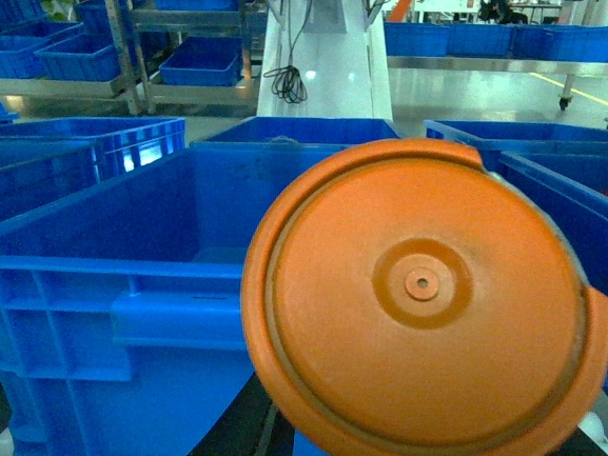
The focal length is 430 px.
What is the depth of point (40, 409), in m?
0.273
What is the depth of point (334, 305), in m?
0.064
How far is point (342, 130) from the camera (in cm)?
107.5
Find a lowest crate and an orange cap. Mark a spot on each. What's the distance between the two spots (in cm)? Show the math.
Lowest crate: pixel (120, 356), depth ≈ 25.9 cm
Orange cap: pixel (429, 335), depth ≈ 6.3 cm
Difference in the image plane ≈ 15.3 cm
Depth difference = 25.9 − 6.3 = 19.6 cm
Distance = √(difference in the image plane² + depth difference²) = √(15.3² + 19.6²) = 24.9 cm
